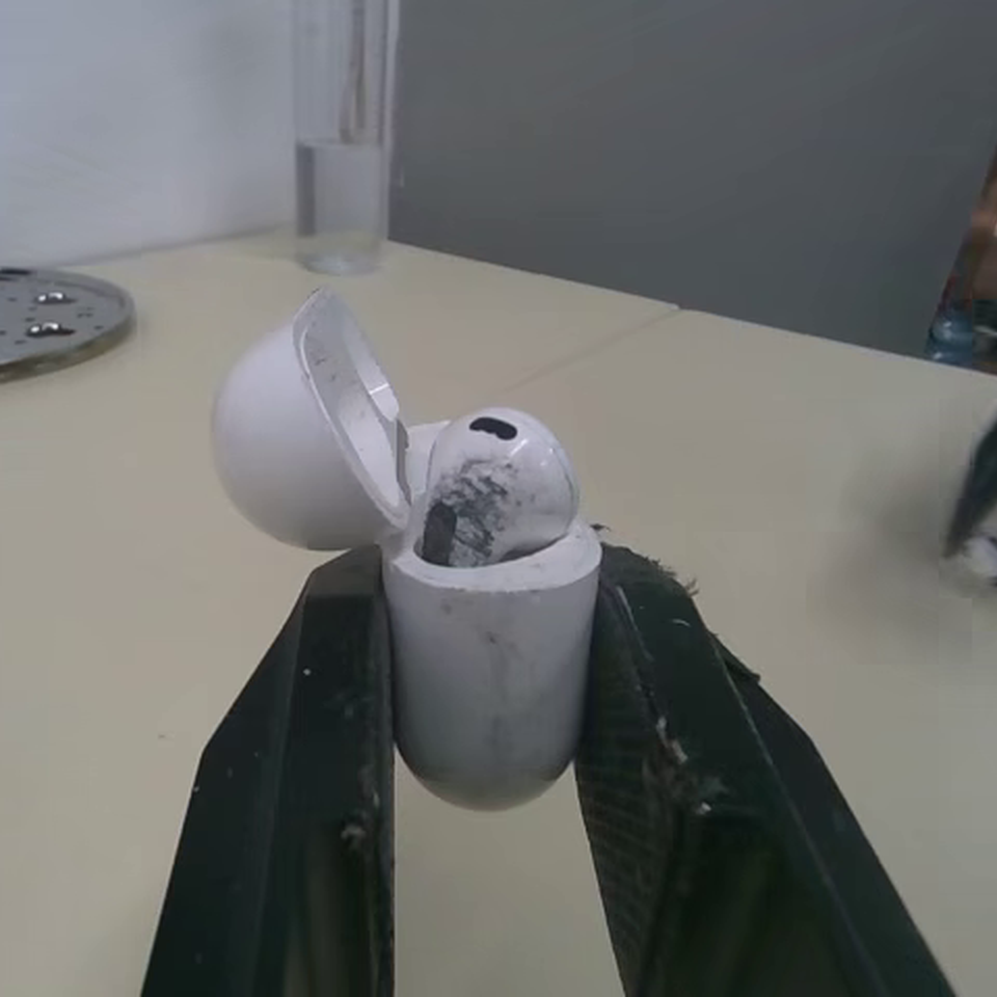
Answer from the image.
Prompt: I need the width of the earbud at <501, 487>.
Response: 1.4 cm

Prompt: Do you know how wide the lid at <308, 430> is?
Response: 1.9 cm

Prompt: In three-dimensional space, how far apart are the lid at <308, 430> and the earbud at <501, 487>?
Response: 1.8 cm

